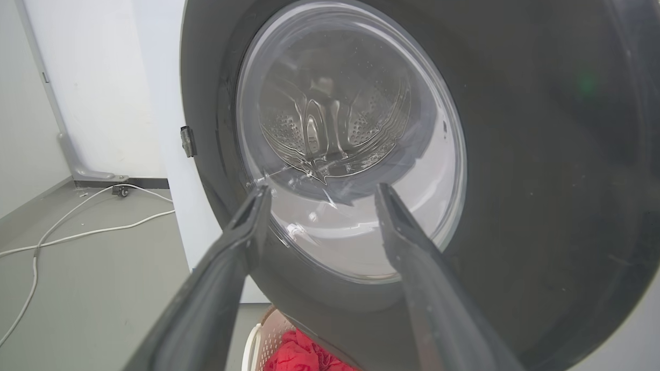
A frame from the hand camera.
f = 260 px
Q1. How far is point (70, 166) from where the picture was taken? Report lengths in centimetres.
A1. The depth is 102.8 centimetres.

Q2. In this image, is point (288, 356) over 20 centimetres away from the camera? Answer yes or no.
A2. Yes.

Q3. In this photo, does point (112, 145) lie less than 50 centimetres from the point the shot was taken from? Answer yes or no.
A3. No.

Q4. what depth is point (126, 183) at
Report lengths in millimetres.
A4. The depth is 1090 millimetres.

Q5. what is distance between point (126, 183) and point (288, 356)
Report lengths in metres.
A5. That's roughly 1.059 metres.

